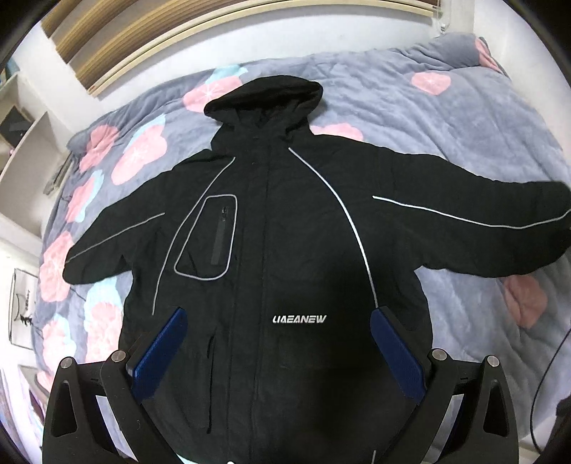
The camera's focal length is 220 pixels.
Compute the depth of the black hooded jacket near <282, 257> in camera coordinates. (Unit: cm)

Around 34.9 cm.

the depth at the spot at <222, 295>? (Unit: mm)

Looks like 342 mm.

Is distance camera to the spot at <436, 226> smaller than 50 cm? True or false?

true

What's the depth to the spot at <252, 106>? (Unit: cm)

About 48.0 cm.

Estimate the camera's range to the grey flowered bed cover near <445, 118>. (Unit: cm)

About 36.8 cm from the camera.

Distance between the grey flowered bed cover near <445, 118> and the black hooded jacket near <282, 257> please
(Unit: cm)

It comes to 52.7 cm.

